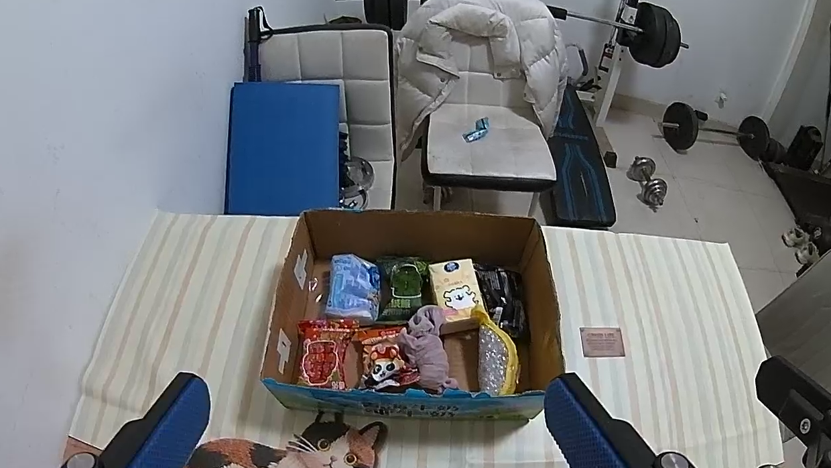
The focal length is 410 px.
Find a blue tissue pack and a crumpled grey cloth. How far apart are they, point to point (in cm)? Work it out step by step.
Blue tissue pack: pixel (352, 294), depth ≈ 56.1 cm
Crumpled grey cloth: pixel (429, 350), depth ≈ 48.5 cm
Offset in the image plane ≈ 11.5 cm
Depth offset = 56.1 - 48.5 = 7.6 cm
Straight-line distance = √(offset in the image plane² + depth offset²) = √(11.5² + 7.6²) = 13.8 cm
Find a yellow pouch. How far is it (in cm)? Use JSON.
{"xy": [496, 357], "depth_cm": 48.3}
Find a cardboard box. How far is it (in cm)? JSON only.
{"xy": [543, 296], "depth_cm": 49.6}
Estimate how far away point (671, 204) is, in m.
1.655
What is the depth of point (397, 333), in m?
0.529
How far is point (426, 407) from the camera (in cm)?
43.6
